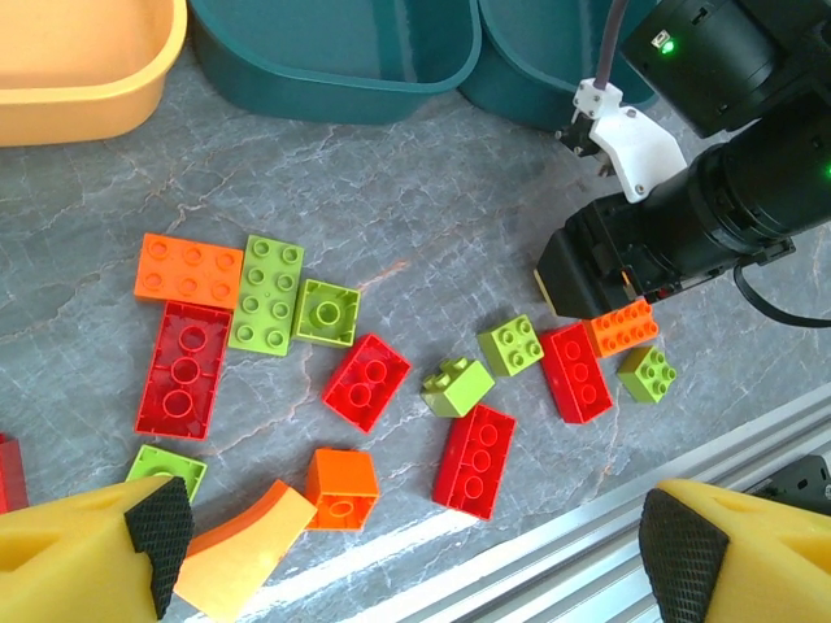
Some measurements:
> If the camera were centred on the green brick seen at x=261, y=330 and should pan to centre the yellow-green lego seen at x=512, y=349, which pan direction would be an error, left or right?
left
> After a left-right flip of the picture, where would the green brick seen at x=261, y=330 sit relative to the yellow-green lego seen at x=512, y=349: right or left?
right
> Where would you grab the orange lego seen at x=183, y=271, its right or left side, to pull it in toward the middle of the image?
right
